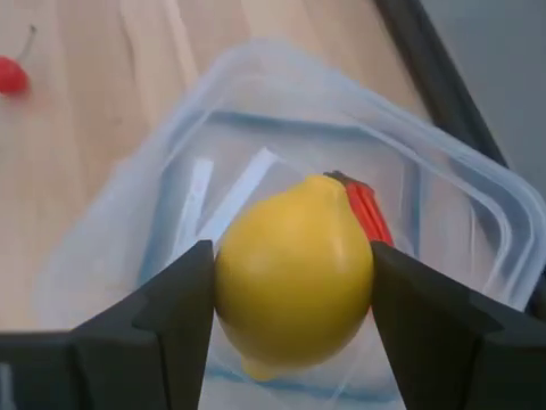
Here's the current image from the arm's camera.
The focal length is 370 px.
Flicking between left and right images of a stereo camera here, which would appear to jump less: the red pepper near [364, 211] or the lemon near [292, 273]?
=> the red pepper
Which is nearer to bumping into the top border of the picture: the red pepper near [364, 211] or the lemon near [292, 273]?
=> the red pepper
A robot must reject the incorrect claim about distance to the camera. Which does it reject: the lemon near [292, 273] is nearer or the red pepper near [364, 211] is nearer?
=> the red pepper is nearer
